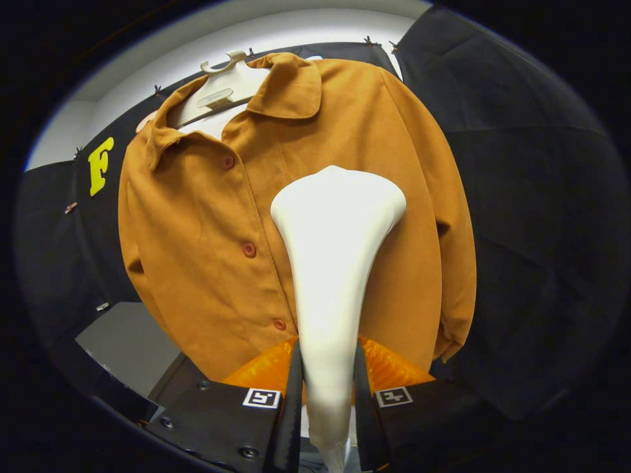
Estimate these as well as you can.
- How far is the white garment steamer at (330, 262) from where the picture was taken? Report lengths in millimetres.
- 119 millimetres.
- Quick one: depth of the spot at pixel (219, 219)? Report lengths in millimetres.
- 203 millimetres.
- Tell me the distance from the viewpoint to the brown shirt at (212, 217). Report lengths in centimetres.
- 20.4 centimetres.
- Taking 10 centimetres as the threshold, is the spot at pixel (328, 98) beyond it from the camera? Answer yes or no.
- Yes.
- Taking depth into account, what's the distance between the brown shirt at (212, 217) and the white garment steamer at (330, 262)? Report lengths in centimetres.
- 14.8 centimetres.
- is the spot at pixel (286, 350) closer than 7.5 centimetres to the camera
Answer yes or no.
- No.
